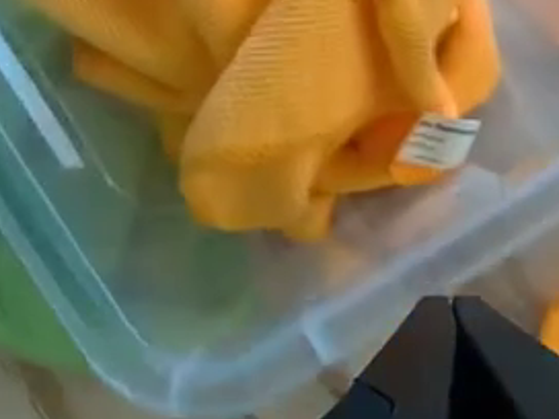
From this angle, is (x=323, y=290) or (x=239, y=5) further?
(x=323, y=290)

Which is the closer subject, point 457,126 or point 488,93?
point 457,126

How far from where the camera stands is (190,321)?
32.5 cm

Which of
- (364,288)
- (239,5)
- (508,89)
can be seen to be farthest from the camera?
(508,89)

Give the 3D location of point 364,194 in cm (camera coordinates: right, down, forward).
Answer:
(4.1, -0.7, 31.1)

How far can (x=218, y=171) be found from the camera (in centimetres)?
20.9

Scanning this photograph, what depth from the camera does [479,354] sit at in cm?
8.0

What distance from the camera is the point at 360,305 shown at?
0.548 ft

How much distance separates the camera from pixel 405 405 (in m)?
0.07

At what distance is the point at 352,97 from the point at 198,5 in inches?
2.04

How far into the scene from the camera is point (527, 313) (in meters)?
0.30

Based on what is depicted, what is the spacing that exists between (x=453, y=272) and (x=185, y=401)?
0.244 feet

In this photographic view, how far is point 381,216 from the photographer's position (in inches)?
12.22

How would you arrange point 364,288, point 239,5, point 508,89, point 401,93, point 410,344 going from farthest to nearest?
point 508,89, point 401,93, point 239,5, point 364,288, point 410,344

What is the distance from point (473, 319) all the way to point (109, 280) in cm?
11.3

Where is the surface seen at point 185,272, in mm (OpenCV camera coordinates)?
(-42, 29, 325)

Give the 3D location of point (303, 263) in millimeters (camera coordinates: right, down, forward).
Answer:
(12, 26, 316)

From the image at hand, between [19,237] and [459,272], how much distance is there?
0.11 metres

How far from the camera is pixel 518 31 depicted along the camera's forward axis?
29.8 centimetres

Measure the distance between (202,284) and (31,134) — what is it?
144 millimetres

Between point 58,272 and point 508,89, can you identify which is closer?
point 58,272

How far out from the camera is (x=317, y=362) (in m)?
0.17
